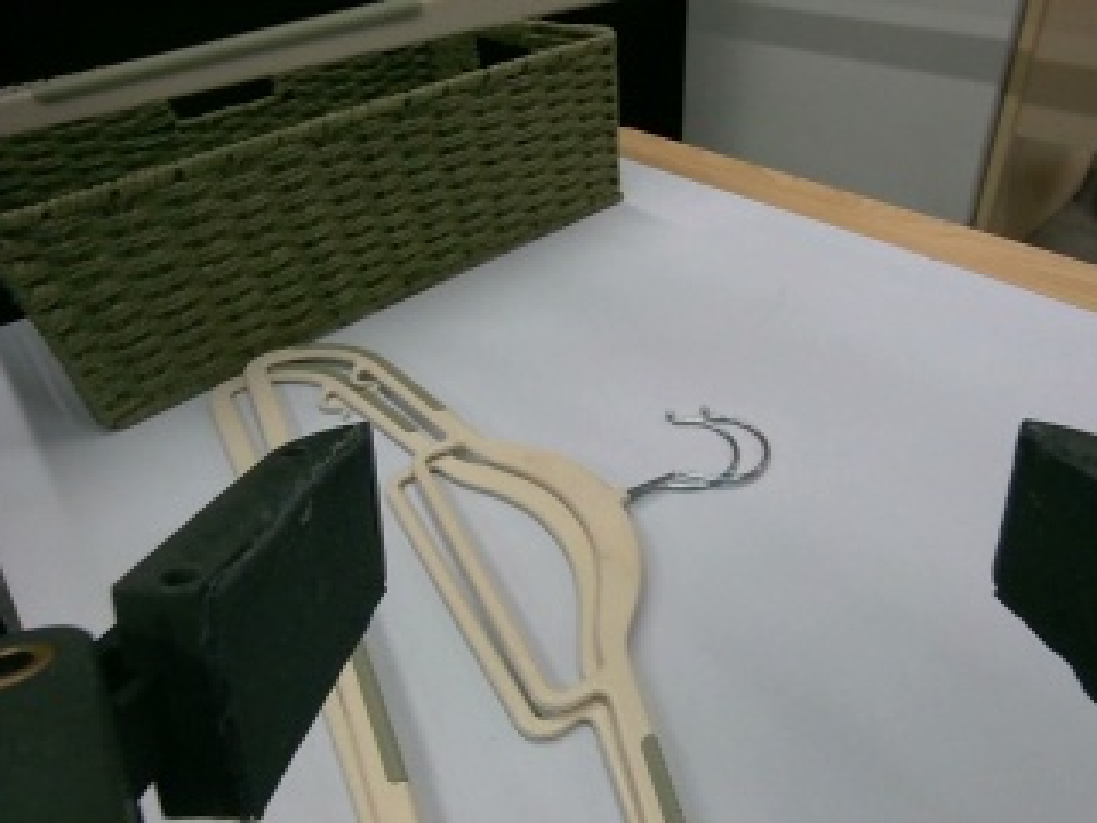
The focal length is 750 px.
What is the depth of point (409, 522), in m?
0.33
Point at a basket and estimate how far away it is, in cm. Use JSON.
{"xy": [193, 238], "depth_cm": 37.5}
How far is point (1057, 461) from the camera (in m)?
0.09
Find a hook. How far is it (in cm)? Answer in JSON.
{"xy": [680, 481], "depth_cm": 33.6}
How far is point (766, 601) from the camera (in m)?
0.28
